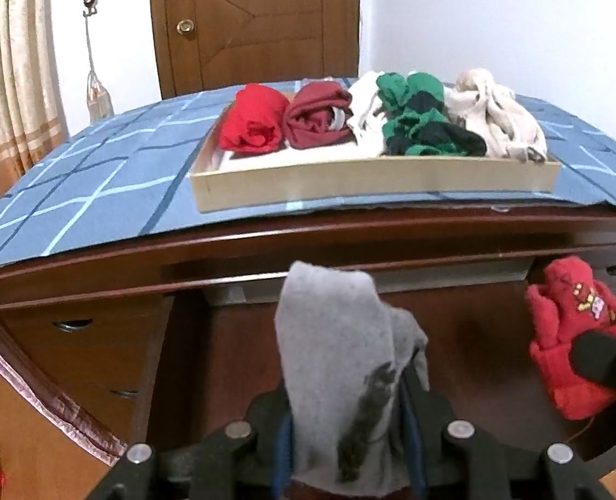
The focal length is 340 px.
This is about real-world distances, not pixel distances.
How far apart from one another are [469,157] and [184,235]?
0.698 ft

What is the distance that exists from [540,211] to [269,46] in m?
1.341

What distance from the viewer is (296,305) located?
0.330 feet

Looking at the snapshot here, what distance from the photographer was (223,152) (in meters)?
0.311

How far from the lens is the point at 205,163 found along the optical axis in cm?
26.0

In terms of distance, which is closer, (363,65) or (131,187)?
(131,187)

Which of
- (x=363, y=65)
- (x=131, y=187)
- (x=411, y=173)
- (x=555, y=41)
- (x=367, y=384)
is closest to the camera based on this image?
(x=367, y=384)

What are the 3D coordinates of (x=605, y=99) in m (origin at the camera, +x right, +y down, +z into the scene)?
(0.636, -0.365, 0.467)

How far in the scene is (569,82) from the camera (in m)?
0.550

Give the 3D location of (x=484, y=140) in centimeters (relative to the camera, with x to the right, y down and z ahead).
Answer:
(13.6, -9.0, 23.0)

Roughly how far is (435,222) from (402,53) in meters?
1.255

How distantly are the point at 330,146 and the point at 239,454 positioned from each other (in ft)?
0.952

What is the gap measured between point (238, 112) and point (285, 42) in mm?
1193

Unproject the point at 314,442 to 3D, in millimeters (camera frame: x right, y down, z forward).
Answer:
(1, 56, 86)

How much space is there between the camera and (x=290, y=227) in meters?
0.223

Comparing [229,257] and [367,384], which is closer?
[367,384]

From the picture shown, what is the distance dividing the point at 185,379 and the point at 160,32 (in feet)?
4.284

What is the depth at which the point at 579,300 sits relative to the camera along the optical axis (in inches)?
3.87

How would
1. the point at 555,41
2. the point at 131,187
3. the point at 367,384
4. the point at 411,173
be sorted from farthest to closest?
the point at 555,41 > the point at 131,187 > the point at 411,173 > the point at 367,384

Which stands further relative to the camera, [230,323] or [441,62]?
[441,62]

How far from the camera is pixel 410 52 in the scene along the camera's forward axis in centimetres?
111.2

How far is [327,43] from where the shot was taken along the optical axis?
129.3 cm

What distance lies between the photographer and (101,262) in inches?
8.70
